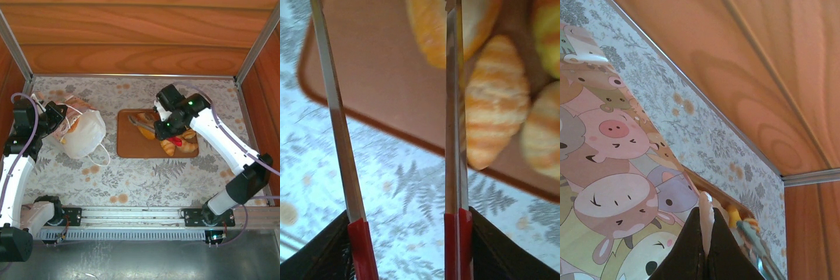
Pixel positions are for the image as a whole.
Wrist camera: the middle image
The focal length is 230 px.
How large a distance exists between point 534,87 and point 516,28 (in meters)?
0.07

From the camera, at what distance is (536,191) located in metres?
0.28

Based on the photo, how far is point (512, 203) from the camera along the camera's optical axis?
295 mm

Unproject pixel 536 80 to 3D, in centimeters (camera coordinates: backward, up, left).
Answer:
(-26.1, 6.7, -13.0)

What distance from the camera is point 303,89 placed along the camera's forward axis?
0.28m

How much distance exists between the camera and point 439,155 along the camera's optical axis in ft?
0.93

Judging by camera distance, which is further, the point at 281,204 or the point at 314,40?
the point at 281,204

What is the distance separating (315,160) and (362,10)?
20.0cm

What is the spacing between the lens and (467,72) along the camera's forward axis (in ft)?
0.87

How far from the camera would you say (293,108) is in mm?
291

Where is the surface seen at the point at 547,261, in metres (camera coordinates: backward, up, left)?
(-0.307, -0.160, -0.167)

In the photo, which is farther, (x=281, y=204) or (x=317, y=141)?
(x=281, y=204)

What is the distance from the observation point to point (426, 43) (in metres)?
0.23

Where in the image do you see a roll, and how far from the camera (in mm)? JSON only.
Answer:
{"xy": [473, 23], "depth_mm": 217}

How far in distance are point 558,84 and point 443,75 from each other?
0.12 metres

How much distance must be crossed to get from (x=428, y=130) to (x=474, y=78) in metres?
0.08

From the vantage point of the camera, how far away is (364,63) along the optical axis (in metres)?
0.27

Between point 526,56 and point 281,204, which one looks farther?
point 281,204
